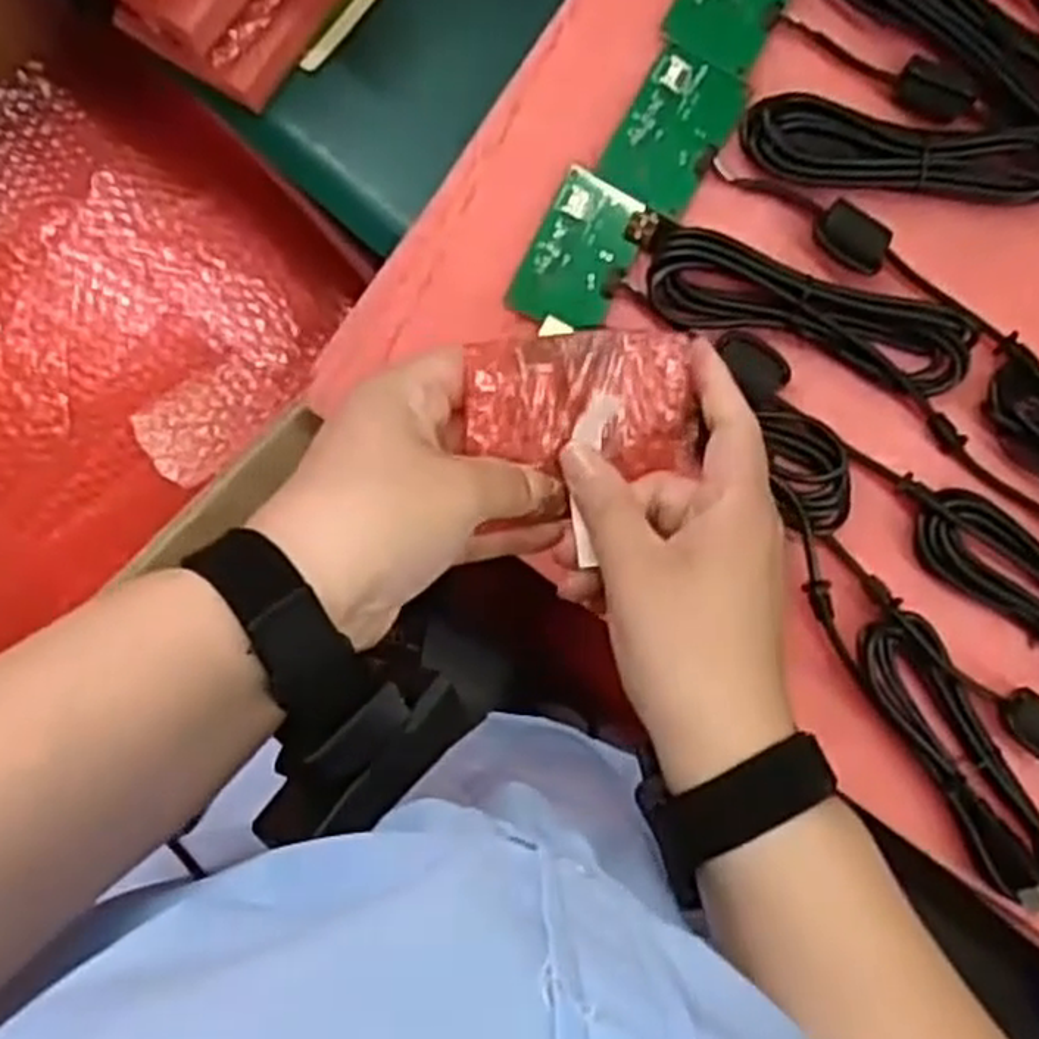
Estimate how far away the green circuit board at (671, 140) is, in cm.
48.1
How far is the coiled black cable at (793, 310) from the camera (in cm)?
47.4
